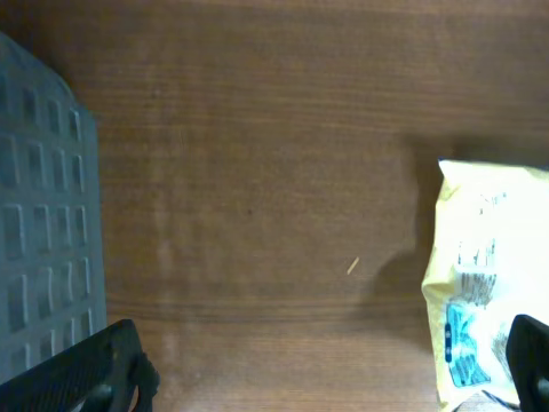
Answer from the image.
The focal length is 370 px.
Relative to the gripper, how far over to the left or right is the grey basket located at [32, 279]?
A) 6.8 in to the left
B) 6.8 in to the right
A) 6.8 in to the left
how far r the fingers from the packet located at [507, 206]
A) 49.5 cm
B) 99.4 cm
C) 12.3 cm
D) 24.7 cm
D) 24.7 cm
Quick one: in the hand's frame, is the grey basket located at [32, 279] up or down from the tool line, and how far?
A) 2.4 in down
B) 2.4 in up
A) 2.4 in down
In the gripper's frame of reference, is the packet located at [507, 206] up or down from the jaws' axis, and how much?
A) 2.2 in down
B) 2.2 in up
A) 2.2 in down
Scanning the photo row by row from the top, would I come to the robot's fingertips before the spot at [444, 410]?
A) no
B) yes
B) yes
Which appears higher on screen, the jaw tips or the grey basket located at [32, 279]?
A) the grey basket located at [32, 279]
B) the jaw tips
A) the grey basket located at [32, 279]
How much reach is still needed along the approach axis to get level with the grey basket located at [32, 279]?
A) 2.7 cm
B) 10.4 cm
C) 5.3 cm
B) 10.4 cm
